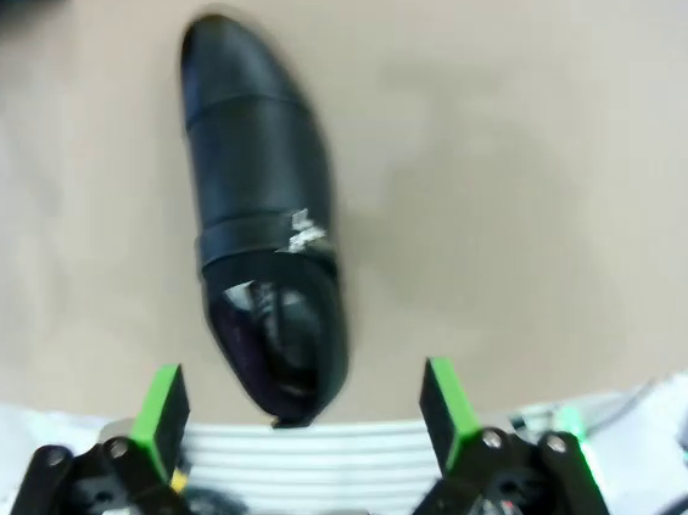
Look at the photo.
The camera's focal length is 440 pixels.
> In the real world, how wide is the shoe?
8.0 cm
